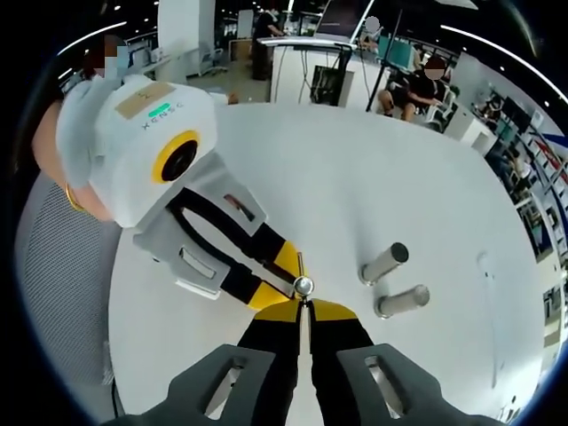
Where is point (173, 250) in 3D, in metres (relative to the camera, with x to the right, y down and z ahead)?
(-0.073, 0.020, 0.093)

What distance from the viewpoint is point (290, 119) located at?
35.3 centimetres

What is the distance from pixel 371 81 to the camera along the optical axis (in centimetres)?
139.4

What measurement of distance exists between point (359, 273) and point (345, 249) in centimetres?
3.2

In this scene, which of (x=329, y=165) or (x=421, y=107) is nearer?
(x=329, y=165)

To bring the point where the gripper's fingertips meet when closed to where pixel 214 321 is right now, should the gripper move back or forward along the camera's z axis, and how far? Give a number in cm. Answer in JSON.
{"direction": "forward", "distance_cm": 2.1}

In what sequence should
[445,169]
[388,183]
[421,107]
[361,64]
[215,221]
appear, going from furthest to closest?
1. [421,107]
2. [361,64]
3. [445,169]
4. [388,183]
5. [215,221]

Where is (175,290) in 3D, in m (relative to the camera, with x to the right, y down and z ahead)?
(-0.125, 0.077, 0.155)

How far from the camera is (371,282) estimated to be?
18.0 centimetres

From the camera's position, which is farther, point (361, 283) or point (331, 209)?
point (331, 209)

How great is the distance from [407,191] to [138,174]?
333 millimetres

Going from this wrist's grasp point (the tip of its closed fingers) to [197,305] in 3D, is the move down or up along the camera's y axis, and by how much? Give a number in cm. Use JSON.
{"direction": "down", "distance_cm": 2.6}

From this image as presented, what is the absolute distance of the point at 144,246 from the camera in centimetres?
8.3

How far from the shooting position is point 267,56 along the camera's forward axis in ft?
7.402

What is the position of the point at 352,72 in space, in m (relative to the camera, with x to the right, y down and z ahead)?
(0.556, -1.402, 1.371)

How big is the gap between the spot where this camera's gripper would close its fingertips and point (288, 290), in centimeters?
4.8

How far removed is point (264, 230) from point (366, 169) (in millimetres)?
225

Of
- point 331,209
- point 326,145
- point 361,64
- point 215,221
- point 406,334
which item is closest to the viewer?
point 215,221

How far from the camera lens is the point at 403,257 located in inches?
5.27

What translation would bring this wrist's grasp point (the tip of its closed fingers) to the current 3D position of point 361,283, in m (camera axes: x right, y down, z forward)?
(0.067, 0.010, 0.058)

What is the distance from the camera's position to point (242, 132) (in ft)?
1.019

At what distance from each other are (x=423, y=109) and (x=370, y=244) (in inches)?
85.83

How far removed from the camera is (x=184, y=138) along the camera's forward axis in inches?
2.26

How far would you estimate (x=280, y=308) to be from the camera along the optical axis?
0.318 feet

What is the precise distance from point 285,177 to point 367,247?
141 mm

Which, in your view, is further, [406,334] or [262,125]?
[262,125]

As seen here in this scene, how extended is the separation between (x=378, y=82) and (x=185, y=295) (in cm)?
184.7
